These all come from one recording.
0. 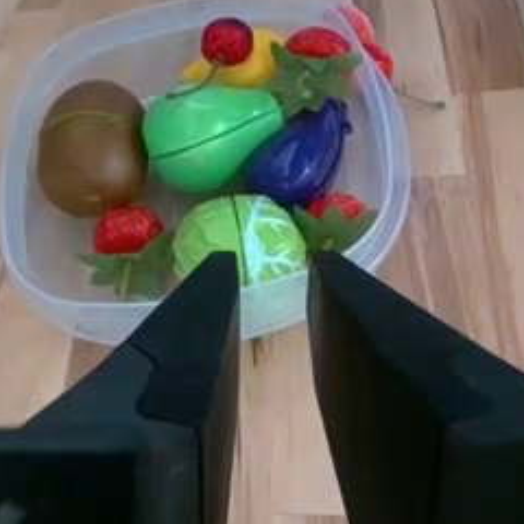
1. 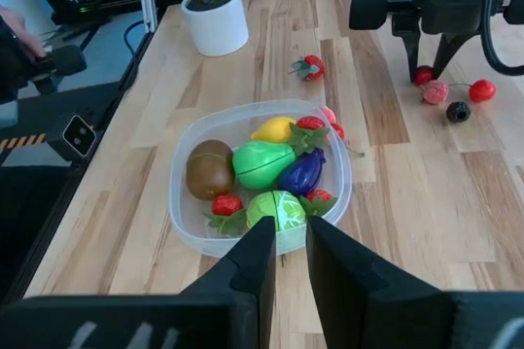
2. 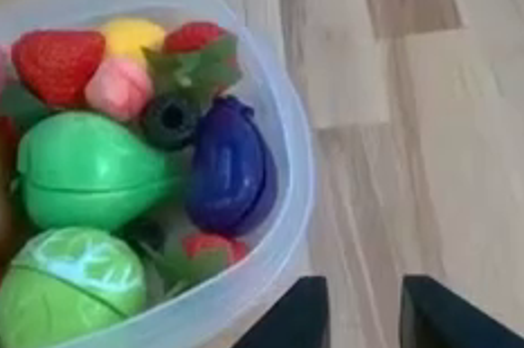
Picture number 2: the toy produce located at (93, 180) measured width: 2.4 inches
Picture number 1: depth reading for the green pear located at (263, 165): 11.4 inches
